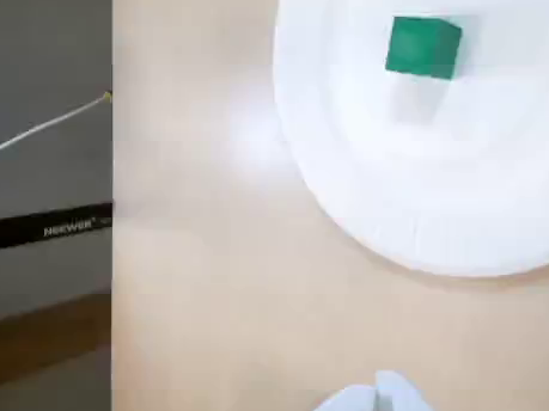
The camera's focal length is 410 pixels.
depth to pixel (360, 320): 241 mm.
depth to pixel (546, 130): 159 mm.
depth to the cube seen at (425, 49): 170 mm.
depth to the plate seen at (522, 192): 165 mm.
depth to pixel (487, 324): 189 mm.
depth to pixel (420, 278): 208 mm.
